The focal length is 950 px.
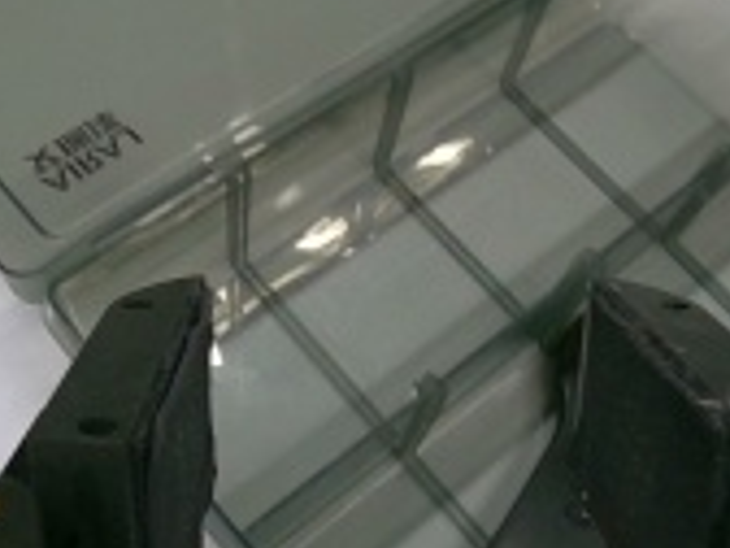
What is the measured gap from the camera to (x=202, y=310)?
10.3 centimetres

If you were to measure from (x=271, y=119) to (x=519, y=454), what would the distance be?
0.111 meters

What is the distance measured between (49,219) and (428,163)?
0.101 m

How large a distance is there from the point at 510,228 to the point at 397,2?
80 mm

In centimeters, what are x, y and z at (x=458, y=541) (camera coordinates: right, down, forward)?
(2.1, 6.2, 21.3)

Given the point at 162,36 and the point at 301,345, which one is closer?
the point at 301,345

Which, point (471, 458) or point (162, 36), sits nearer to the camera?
point (471, 458)

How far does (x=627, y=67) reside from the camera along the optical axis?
0.287 metres

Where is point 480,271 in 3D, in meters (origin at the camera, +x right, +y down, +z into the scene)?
(0.030, 0.000, 0.248)

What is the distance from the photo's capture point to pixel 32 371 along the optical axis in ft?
0.724

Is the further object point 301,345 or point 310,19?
point 310,19

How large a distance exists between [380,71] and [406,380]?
0.074 metres

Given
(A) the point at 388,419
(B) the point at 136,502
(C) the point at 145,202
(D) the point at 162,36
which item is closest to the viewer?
(B) the point at 136,502

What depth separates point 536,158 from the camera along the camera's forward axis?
10.53 inches

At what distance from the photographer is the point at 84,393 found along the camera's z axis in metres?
0.083

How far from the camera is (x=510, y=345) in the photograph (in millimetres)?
238

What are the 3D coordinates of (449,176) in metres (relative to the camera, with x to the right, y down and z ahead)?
(0.023, -0.026, 0.261)

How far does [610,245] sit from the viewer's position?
0.257 m

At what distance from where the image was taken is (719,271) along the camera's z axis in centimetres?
25.7

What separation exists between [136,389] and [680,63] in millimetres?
245

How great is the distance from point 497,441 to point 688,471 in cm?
14.3

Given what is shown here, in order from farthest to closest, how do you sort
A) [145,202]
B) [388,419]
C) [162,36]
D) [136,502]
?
1. [162,36]
2. [388,419]
3. [145,202]
4. [136,502]

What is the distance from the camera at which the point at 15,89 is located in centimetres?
25.4
